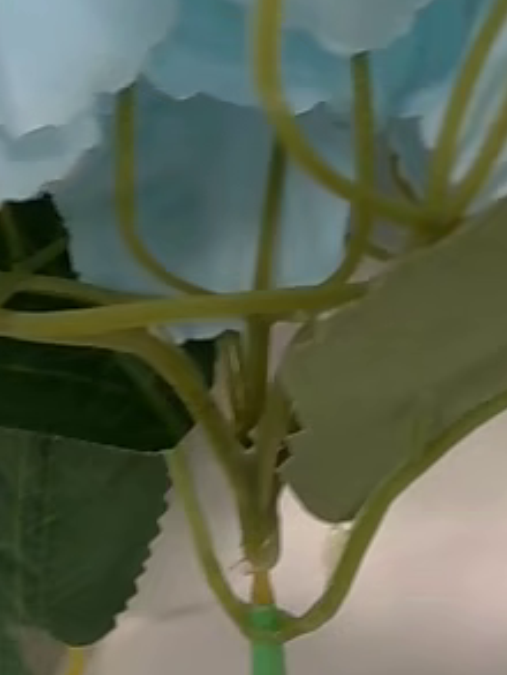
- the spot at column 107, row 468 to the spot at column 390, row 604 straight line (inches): 2.0
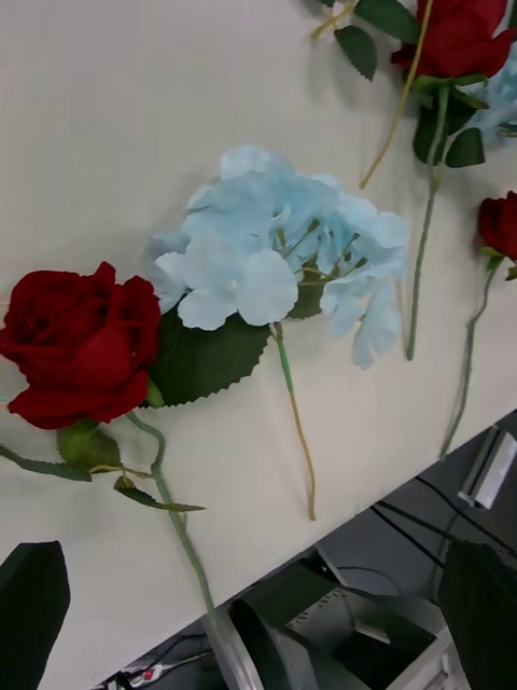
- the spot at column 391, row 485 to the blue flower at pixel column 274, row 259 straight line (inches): 13.3
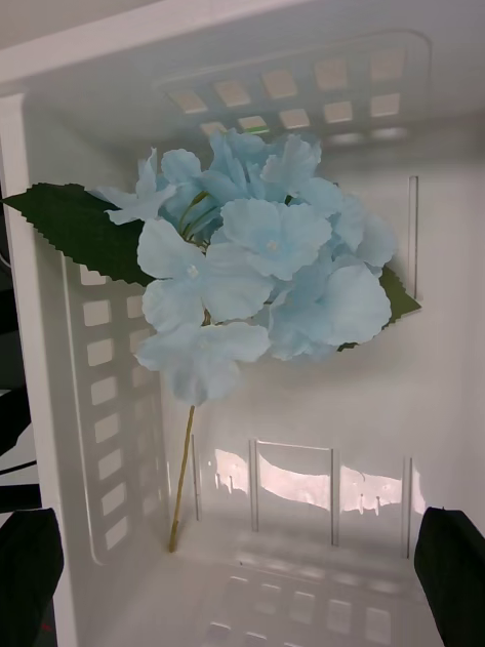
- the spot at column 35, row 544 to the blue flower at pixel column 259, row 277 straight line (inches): 4.8
